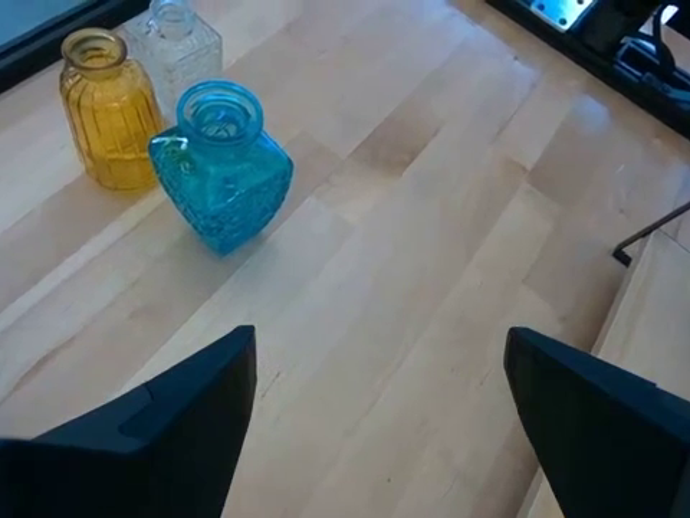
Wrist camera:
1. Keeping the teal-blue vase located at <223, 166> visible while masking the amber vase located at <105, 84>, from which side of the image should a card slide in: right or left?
left
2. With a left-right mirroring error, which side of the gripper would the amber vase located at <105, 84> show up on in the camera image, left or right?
right
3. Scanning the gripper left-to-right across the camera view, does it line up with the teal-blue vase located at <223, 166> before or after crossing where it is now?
before
